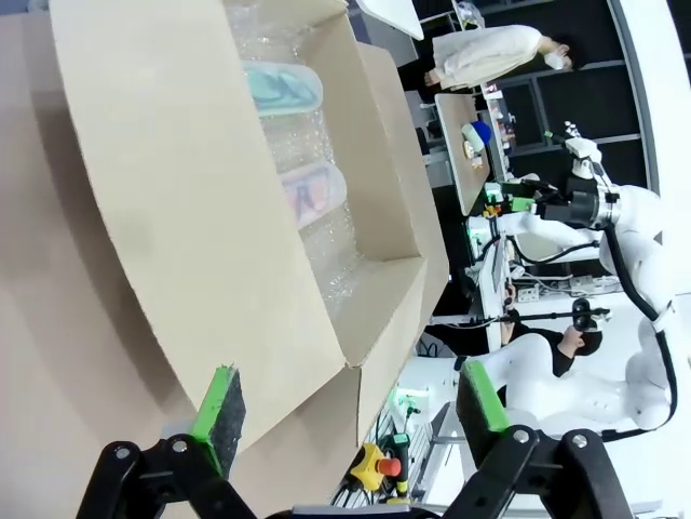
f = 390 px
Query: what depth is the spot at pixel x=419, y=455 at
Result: ~120.1 centimeters
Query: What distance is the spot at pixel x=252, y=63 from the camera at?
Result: ~36.9 centimeters
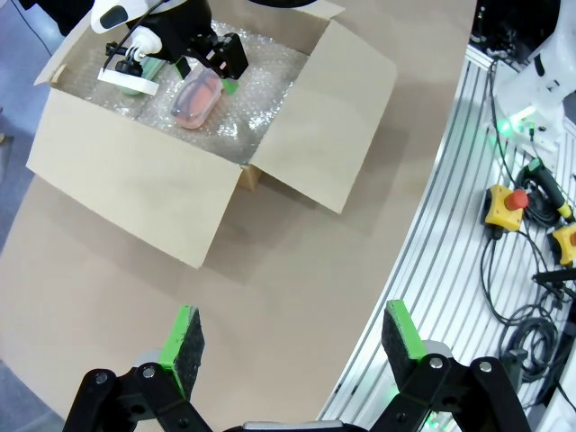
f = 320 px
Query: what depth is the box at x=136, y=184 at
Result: ~36.4 centimeters
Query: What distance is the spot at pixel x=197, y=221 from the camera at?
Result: ~36.3 centimeters
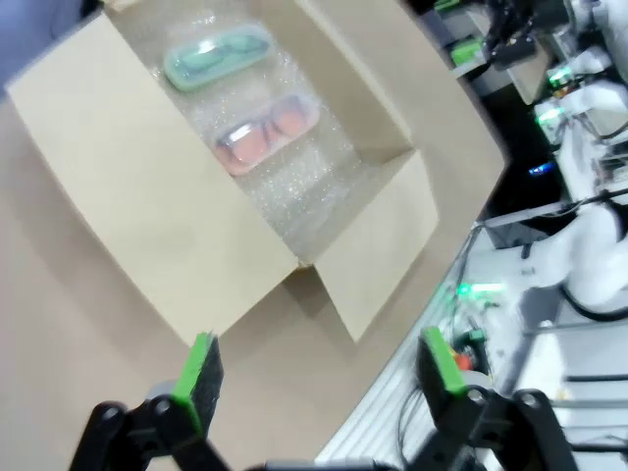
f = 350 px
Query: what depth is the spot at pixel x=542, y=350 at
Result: ~115.0 centimeters
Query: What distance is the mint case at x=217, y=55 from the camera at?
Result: ~40.0 centimeters
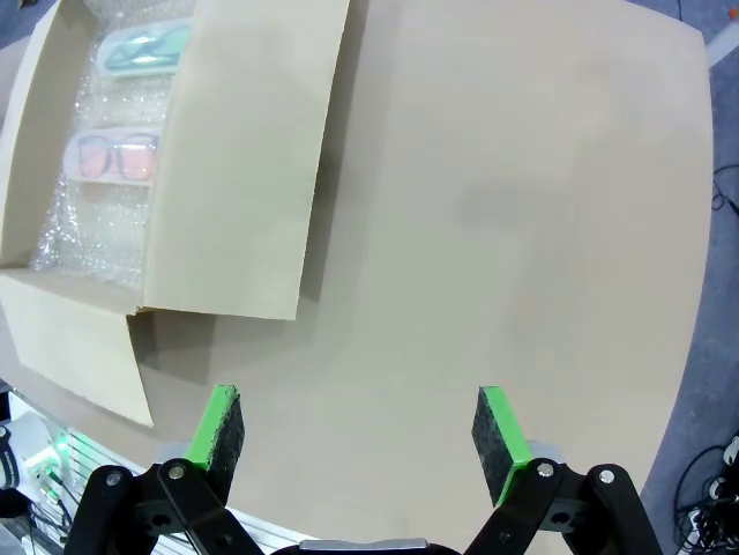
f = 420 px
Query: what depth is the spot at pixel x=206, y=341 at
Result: ~45.9 centimeters
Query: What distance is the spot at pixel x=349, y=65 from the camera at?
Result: ~38.2 centimeters
